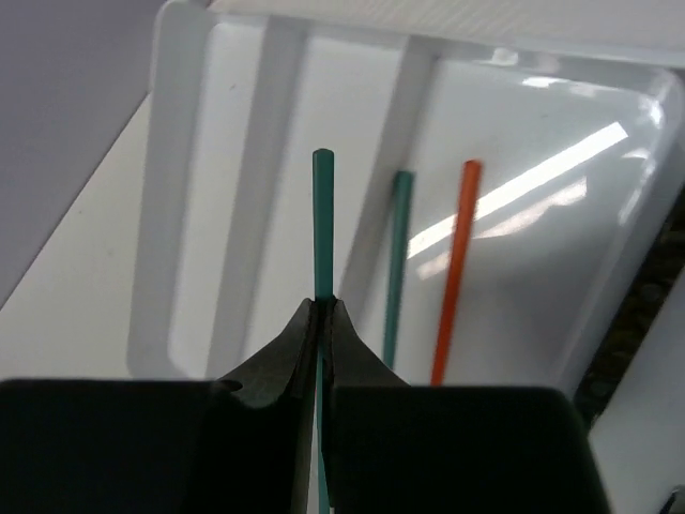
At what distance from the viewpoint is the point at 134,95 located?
0.312 meters

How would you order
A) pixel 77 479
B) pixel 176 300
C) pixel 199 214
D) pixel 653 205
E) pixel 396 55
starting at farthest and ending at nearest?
pixel 176 300
pixel 199 214
pixel 396 55
pixel 653 205
pixel 77 479

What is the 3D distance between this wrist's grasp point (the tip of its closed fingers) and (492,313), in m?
0.098

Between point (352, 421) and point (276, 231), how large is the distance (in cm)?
24.2

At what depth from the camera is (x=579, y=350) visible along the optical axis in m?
0.186

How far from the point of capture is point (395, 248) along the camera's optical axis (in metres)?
0.223

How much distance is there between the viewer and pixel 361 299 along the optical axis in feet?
0.795

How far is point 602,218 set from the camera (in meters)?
0.175

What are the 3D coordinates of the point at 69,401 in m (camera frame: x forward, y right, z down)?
(0.033, -0.022, 0.011)

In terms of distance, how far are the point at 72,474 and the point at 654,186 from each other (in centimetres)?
20.1

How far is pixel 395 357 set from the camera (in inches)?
9.34

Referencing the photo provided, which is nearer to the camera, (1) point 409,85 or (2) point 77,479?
(2) point 77,479

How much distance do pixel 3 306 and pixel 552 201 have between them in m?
0.631

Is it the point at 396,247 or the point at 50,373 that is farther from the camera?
the point at 50,373

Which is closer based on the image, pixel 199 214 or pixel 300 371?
pixel 300 371

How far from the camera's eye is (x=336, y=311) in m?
0.131

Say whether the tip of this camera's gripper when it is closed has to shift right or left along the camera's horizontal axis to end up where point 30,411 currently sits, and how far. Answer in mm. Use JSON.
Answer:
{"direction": "left", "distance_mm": 18}

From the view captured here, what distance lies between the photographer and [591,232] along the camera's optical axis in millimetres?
178

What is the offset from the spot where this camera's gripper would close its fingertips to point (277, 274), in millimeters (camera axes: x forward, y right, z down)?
(124, -36, -9)

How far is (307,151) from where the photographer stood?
248 millimetres

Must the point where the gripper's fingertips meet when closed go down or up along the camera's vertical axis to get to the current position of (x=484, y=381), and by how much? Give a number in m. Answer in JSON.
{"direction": "down", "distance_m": 0.044}

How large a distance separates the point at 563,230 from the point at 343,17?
5.85 inches

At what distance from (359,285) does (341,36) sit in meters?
0.136

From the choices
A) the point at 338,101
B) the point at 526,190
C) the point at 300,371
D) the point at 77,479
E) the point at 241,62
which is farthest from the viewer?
the point at 241,62

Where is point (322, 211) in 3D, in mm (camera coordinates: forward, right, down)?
(137, -7, -17)

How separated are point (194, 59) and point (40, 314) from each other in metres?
0.381

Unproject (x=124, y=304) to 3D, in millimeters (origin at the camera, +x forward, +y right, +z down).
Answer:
(383, -200, 38)
